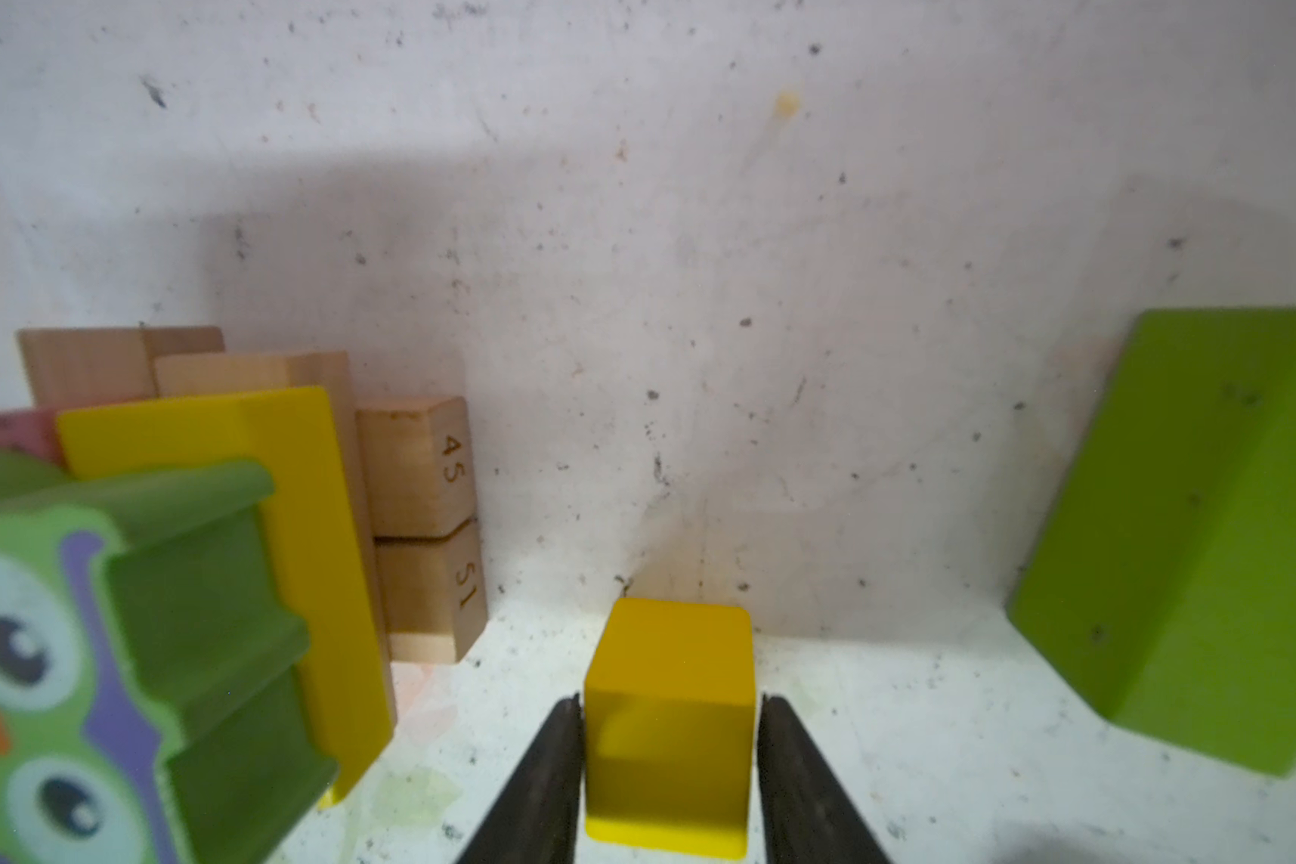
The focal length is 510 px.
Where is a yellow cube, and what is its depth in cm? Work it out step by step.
Pixel: (671, 673)
Opposite edges: (586, 722), (752, 732)
Size in the image = √((752 - 586)² + (732 - 722)²) = 166 px
Actual size ≈ 2.9 cm
Depth = focal length · actual size / size in the image = 510 · 2.9 / 166 = 8.9 cm
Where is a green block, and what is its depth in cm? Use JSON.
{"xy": [1210, 591], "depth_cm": 7.2}
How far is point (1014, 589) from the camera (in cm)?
10.4
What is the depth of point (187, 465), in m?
0.068
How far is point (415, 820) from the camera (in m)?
0.135
